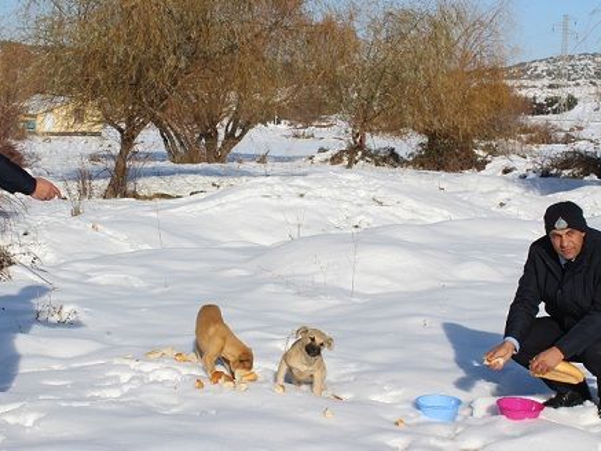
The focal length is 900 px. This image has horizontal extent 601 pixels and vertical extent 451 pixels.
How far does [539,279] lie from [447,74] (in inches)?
824

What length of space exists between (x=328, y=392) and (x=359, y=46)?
811 inches

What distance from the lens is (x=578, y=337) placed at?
4715 millimetres

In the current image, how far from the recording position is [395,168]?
25022mm

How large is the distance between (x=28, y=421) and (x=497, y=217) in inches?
432

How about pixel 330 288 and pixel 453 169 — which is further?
pixel 453 169

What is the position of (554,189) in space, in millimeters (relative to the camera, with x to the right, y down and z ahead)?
(5652, -810, 20122)

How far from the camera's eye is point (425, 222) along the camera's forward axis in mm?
14336

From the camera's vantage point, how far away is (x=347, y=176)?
53.9 feet

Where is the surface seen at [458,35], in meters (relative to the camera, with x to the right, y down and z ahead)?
(4.61, -5.55, 26.30)

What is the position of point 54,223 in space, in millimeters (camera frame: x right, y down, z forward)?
(-3037, -26, 10996)

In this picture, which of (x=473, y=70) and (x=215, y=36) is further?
(x=473, y=70)

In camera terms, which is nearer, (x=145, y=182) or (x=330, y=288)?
(x=330, y=288)

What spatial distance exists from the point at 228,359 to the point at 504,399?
156cm

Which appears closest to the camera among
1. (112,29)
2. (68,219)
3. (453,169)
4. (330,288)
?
(330,288)

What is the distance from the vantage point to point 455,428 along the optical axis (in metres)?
4.68

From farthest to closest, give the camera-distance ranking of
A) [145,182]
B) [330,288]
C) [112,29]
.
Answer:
1. [145,182]
2. [112,29]
3. [330,288]

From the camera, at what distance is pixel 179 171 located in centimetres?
2066

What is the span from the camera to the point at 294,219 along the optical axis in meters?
13.4

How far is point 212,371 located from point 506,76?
24.3m

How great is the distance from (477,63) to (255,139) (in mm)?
19324

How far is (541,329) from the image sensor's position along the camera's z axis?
16.8 feet

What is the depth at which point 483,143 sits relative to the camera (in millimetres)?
28613
